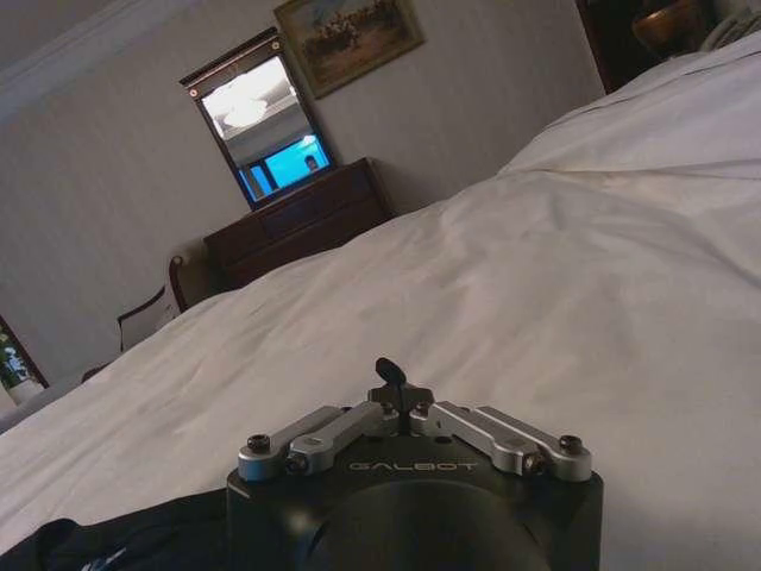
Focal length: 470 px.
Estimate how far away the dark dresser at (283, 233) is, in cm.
299.8
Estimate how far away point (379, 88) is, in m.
3.110
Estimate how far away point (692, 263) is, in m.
0.313
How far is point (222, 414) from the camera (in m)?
0.436
